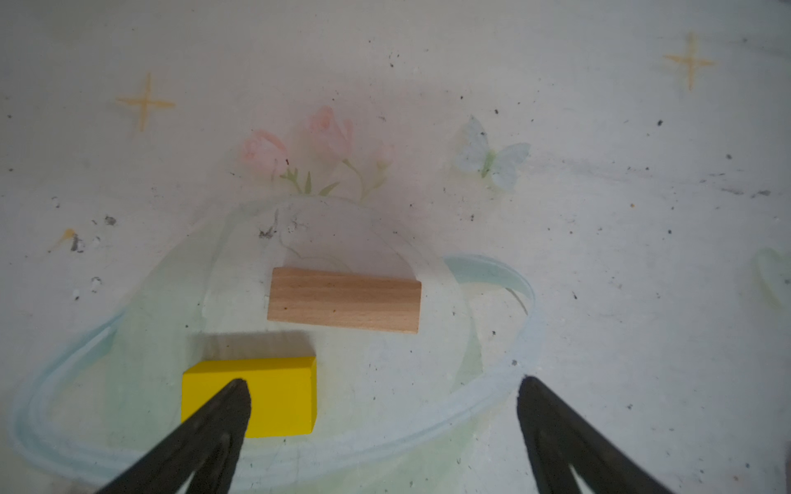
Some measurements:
Relative to the gripper's fingertips, the tan plank at (311, 297) is positioned 4 cm to the left, 0 cm up and 5 cm forward.
For the fingers to line up with the yellow cube at (281, 379), the hand should shift 5 cm to the left.
Projected onto the approach axis, the distance from the fingertips to the yellow cube at (281, 379) comes to 3 cm.
